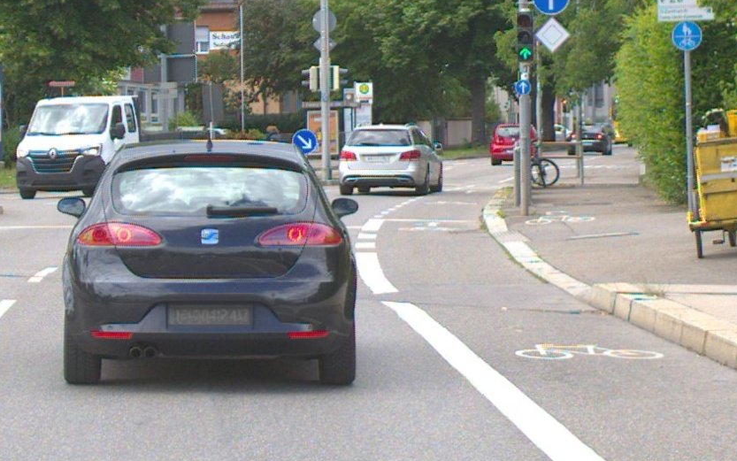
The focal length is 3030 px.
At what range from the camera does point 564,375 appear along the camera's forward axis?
19352 mm

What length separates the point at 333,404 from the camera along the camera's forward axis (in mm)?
17234

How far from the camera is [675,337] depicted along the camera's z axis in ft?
74.3

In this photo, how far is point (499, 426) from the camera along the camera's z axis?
16.0 meters

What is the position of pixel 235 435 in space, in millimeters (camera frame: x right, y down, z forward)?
(-677, 1042, 15496)

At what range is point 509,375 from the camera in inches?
754

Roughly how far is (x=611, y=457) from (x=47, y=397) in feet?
13.9

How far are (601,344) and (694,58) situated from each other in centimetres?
2253

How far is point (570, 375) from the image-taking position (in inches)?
756

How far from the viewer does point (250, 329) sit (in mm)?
16820

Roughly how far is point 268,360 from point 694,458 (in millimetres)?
3056

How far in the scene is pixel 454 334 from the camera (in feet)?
75.7

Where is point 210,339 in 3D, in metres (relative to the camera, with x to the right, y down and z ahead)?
(-0.87, 0.60, 16.65)

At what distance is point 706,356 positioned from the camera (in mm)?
20880

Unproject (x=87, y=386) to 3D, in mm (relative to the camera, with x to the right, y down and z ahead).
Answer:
(-1638, 903, 17607)
